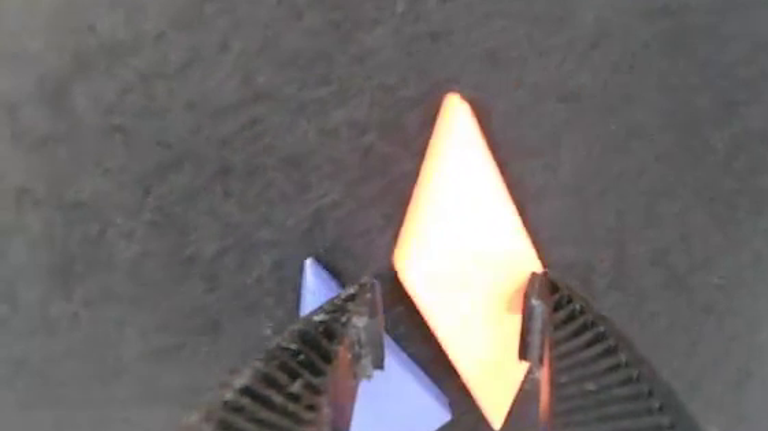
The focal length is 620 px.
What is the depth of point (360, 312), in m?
0.113
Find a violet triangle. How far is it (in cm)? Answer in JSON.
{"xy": [385, 398], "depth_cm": 13.1}
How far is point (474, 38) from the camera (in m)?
0.111
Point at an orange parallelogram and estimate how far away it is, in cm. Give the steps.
Position in the image: (466, 248)
Edges: (407, 291), (529, 236)
Apparent size = √((529 - 407)² + (291 - 236)²) = 134 px
True size ≈ 2.7 cm
Depth = focal length · true size / apparent size = 620 · 2.7 / 134 = 12.5 cm
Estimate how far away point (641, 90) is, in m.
0.122
